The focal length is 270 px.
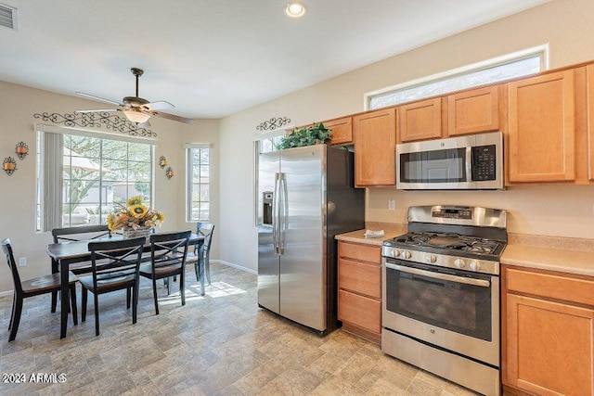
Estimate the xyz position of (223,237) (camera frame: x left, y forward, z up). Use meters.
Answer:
(1.48, 5.36, -0.80)

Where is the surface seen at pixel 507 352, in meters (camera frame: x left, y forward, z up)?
(-1.40, 1.78, -1.03)

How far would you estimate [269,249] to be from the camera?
3.09 m

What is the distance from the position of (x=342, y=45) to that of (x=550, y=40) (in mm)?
1682

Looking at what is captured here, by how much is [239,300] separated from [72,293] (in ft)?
5.79

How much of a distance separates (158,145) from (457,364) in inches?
212

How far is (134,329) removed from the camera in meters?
2.72

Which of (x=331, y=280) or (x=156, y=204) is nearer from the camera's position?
(x=331, y=280)

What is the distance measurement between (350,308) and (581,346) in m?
1.56

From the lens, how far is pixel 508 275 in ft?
5.78

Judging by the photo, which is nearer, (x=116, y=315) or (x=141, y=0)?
(x=141, y=0)

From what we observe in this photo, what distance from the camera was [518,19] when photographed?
2.23 m

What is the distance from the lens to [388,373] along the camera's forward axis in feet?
6.86

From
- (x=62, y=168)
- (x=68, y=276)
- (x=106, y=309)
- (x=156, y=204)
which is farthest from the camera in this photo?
(x=156, y=204)

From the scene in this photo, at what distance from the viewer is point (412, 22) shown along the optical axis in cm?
238

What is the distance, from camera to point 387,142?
2.66 m

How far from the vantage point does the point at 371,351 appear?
2369mm

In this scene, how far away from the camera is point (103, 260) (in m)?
3.14

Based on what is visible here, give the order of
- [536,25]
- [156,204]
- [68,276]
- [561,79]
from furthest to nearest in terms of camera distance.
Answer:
[156,204]
[68,276]
[536,25]
[561,79]

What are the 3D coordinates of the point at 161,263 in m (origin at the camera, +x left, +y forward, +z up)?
(1.67, 3.28, -0.81)

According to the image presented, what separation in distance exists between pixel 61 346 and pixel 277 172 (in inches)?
101

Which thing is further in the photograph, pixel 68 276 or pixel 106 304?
pixel 106 304

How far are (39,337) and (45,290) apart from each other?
435 millimetres
